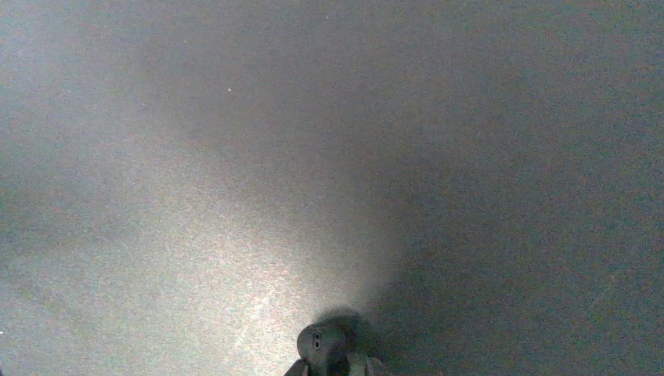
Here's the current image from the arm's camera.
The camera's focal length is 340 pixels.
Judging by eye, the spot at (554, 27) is 10.8 cm from the camera.
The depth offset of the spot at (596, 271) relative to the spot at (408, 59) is -2.2 cm.
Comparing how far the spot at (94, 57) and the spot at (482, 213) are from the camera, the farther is the spot at (94, 57).
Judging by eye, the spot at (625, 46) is 10.2 cm from the camera.
